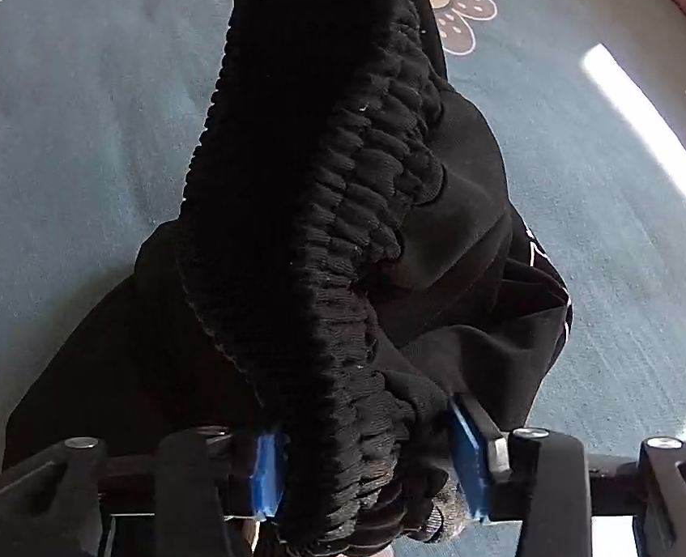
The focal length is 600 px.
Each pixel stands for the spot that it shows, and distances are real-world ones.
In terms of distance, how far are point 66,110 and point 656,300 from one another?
1.638ft

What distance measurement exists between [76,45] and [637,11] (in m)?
0.711

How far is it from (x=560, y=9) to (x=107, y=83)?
52.3cm

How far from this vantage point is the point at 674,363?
446 mm

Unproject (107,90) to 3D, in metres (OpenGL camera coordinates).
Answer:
(-0.181, 0.141, -0.423)

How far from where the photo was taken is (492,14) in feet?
1.963

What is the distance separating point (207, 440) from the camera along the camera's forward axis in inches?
3.80

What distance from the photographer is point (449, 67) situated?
534mm

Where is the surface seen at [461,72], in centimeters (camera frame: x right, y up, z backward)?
(10.8, 19.1, -53.4)

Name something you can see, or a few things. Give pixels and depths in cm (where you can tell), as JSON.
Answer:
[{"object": "ribbed elastic waistband", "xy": [332, 163]}, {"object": "blue bed sheet", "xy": [32, 163], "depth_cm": 38.1}]

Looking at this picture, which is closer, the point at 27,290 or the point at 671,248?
the point at 27,290

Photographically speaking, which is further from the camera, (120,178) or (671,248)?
(671,248)

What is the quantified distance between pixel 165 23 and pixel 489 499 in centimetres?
48.5

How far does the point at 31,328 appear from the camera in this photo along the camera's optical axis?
0.333 metres

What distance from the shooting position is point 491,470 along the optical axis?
0.319ft

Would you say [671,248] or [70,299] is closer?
[70,299]

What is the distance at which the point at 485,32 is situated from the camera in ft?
1.894

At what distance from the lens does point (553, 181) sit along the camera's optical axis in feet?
1.638
